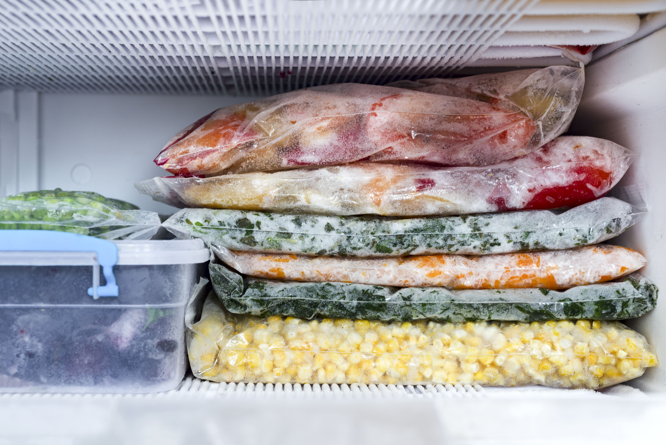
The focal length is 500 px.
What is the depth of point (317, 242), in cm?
27.6
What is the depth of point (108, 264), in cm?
23.7
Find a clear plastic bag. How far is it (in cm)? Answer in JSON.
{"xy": [414, 184], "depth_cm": 27.8}
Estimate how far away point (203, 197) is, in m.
0.283
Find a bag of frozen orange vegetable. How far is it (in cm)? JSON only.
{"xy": [447, 268], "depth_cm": 27.8}
